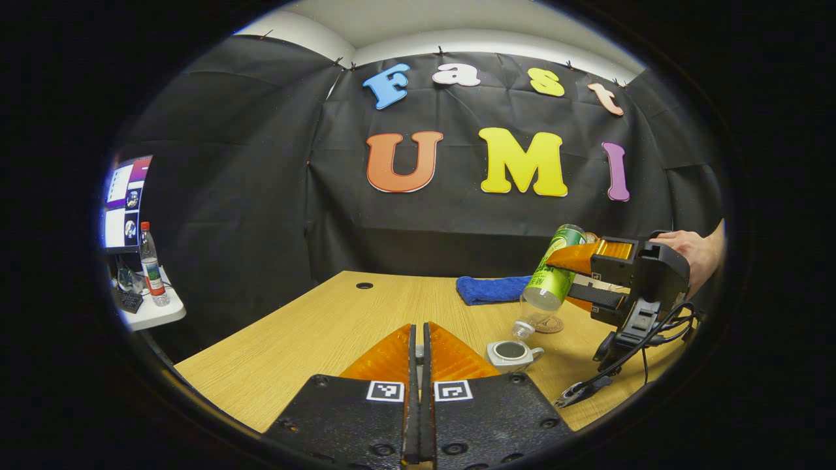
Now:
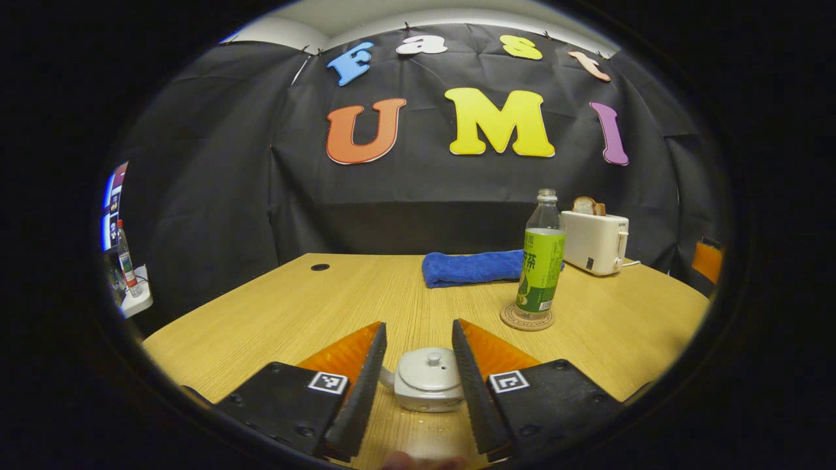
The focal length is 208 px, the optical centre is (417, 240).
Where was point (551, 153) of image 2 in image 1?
[564, 193]
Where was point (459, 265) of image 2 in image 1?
[488, 288]
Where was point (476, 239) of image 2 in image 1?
[497, 266]
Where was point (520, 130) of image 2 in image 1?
[540, 171]
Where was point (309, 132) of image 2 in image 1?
[348, 154]
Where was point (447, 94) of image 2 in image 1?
[480, 133]
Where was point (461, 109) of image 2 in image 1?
[492, 149]
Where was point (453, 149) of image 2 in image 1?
[484, 187]
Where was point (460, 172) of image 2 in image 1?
[488, 207]
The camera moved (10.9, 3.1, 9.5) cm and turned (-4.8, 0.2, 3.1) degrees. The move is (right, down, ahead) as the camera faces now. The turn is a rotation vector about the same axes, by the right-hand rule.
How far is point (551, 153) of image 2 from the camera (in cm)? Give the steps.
Same point in image 1: (564, 193)
Lens distortion: too large to triangulate
Depth by eye ~ 50.5 cm
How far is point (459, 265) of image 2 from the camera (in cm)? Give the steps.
Same point in image 1: (488, 288)
Lens distortion: too large to triangulate
Depth by eye ~ 47.2 cm
